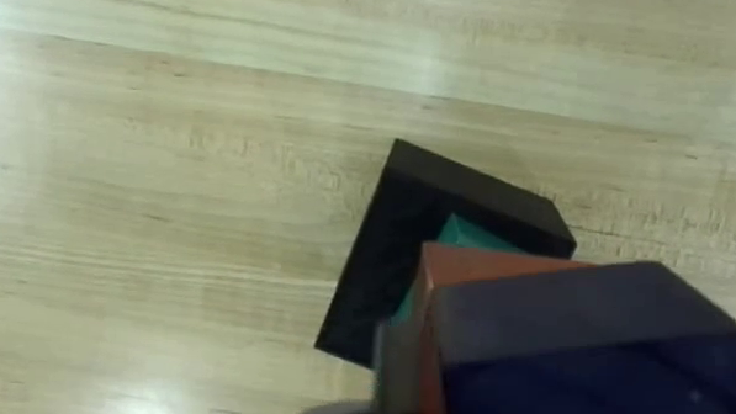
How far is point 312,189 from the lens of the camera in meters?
0.359

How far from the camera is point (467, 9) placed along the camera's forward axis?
0.339m

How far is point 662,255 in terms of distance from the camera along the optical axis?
349 mm

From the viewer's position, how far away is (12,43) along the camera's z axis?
0.360 m

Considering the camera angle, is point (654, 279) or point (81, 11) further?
point (81, 11)

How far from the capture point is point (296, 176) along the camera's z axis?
358 mm

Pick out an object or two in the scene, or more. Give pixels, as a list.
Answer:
- red block [481,264]

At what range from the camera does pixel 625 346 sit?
0.147 meters

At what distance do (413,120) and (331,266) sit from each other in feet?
0.222

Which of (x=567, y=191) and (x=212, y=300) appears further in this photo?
(x=212, y=300)

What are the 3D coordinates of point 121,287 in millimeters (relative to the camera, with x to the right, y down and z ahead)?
(-101, 34, 376)

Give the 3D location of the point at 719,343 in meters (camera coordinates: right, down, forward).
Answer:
(0.058, 0.022, 0.145)

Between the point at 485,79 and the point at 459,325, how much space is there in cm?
19.3

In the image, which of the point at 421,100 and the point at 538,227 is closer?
the point at 538,227

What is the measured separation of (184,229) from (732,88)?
0.717 ft

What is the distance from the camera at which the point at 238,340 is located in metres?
0.375

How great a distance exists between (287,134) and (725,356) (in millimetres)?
235

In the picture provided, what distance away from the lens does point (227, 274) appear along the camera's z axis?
37.0cm
